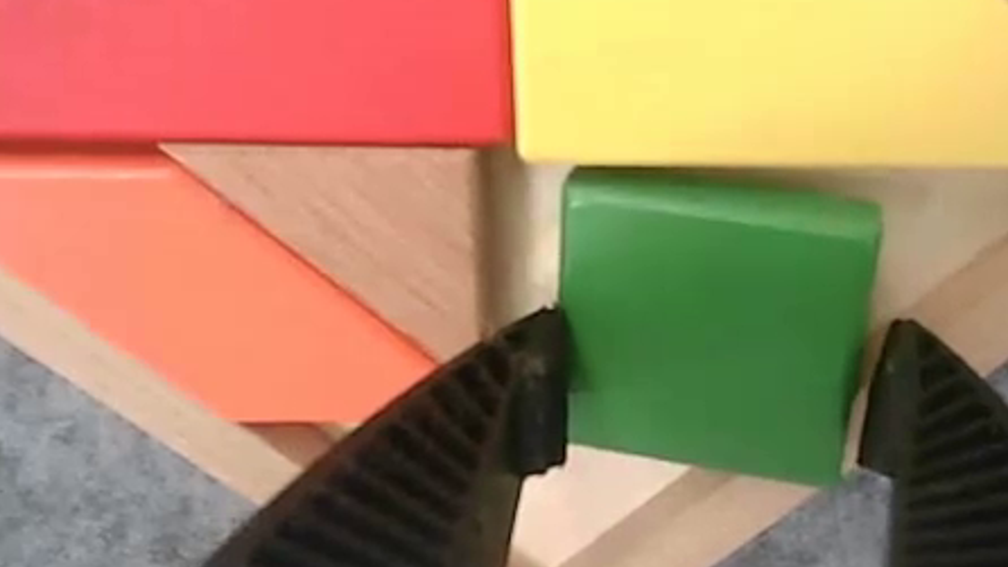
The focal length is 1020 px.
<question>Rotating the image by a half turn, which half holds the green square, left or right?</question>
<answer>left</answer>
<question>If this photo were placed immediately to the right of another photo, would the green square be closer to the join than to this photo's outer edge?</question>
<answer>no</answer>
